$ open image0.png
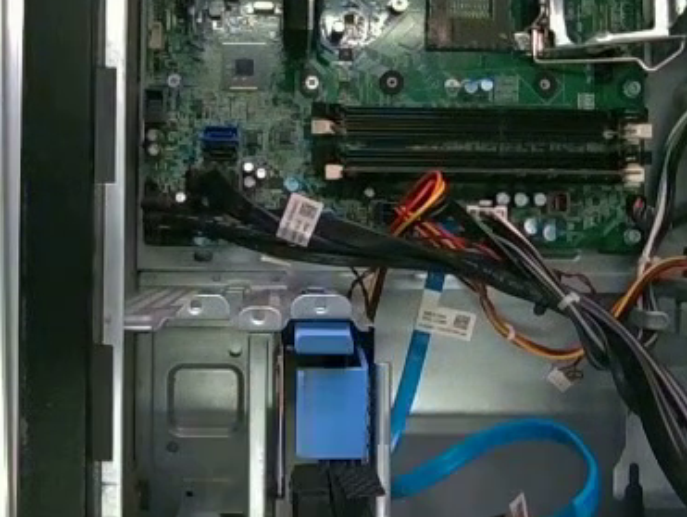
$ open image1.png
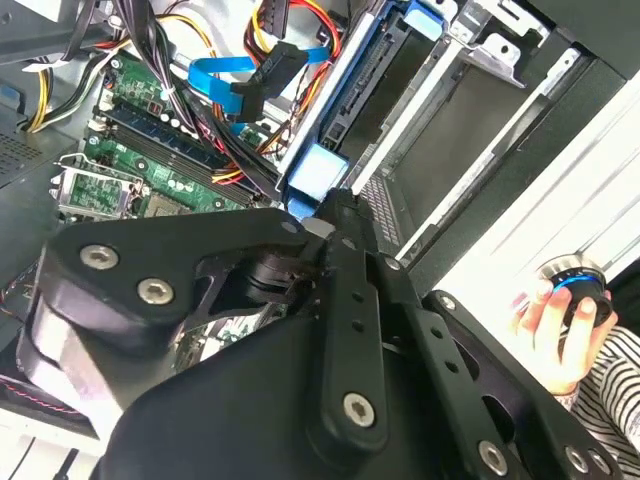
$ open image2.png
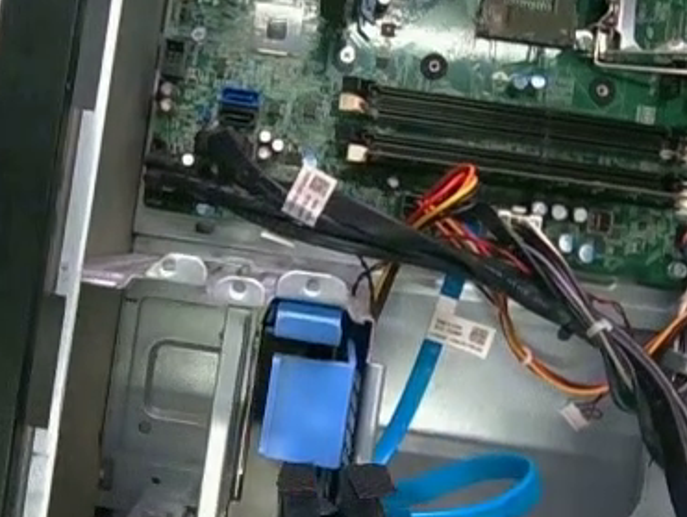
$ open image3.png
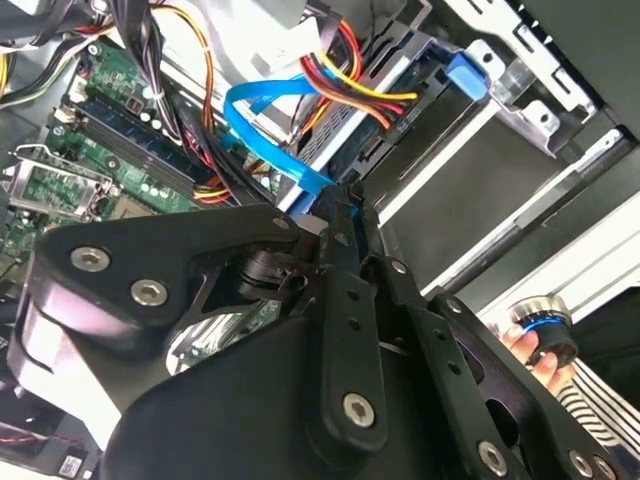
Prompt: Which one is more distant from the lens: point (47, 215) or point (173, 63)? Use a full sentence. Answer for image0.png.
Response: Of the pair point (47, 215) and point (173, 63), the one farther out is point (173, 63).

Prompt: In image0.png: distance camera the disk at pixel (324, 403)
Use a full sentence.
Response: Looking through the camera, the disk at pixel (324, 403) is about 21.9 centimetres away.

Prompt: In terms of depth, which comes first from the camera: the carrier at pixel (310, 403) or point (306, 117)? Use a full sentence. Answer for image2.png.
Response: The carrier at pixel (310, 403) and point (306, 117) differ in depth, and the closer of them is the carrier at pixel (310, 403).

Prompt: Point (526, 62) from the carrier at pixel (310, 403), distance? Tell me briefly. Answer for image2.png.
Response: Straight-line distance, point (526, 62) to the carrier at pixel (310, 403): 20.9 centimetres.

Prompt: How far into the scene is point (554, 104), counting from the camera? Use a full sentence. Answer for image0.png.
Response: The distance from the camera to point (554, 104) is 36.6 centimetres.

